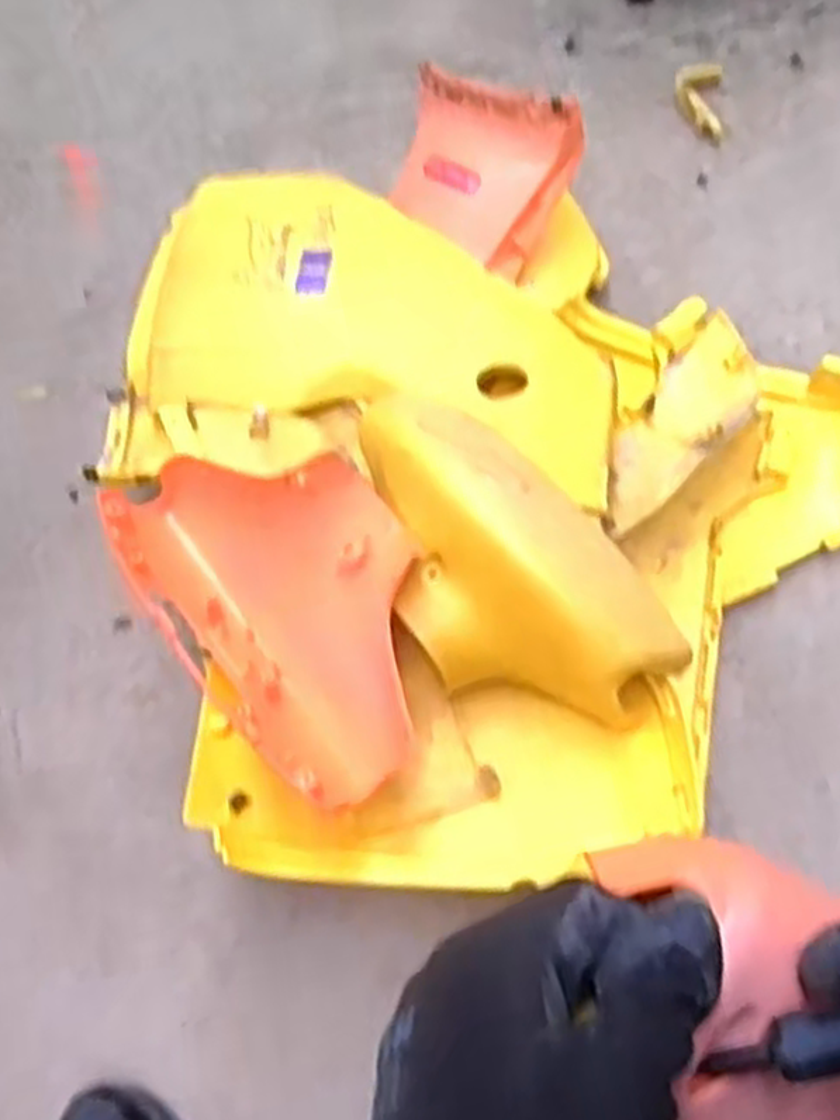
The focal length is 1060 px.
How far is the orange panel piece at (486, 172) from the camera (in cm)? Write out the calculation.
Edges: (561, 96), (515, 283)
Actual size ≈ 19.2 cm
Size in pixels = √((561 − 515)² + (283 − 96)²) = 193 px
Depth = focal length × actual size / size in pixels = 1060 × 19.2 / 193 = 105.5 cm
